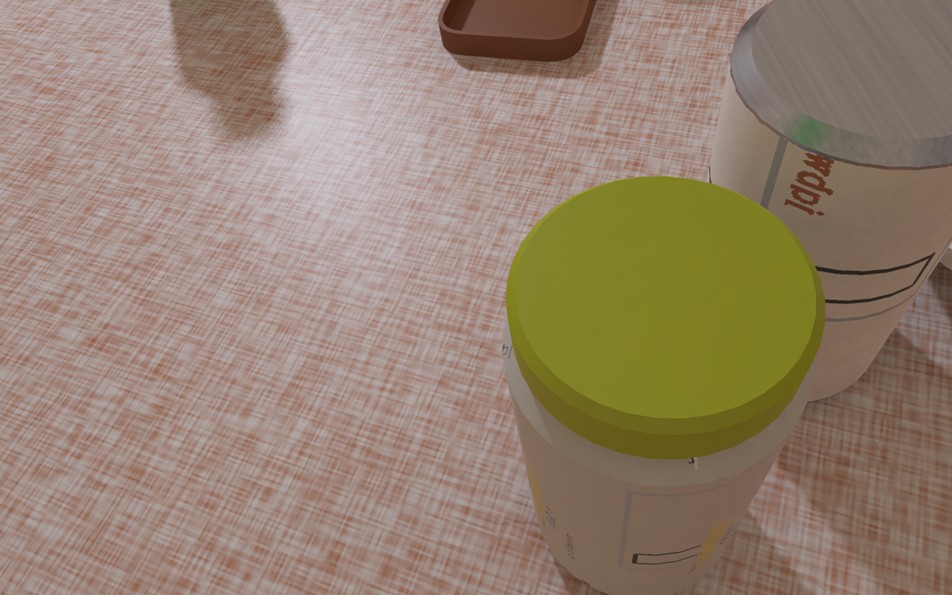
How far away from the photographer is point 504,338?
0.500ft

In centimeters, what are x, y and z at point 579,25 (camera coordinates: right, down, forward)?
(5.1, -13.4, 35.4)

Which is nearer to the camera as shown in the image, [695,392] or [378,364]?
[695,392]

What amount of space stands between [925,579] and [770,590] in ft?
0.146

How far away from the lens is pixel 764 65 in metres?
0.165

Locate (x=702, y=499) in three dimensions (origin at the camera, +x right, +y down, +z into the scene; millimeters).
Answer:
(44, 39, 139)

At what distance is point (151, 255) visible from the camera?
12.80 inches

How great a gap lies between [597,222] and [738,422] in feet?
0.154

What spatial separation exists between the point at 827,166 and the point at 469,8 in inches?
11.02

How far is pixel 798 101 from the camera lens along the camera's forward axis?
0.158 m

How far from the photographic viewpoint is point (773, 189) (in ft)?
0.561

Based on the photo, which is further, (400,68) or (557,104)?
(400,68)

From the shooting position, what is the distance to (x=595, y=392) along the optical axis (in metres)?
0.121

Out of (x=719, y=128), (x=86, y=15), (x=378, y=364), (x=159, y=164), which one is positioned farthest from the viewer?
(x=86, y=15)

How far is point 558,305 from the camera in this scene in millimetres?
132

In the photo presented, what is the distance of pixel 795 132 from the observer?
0.514 ft
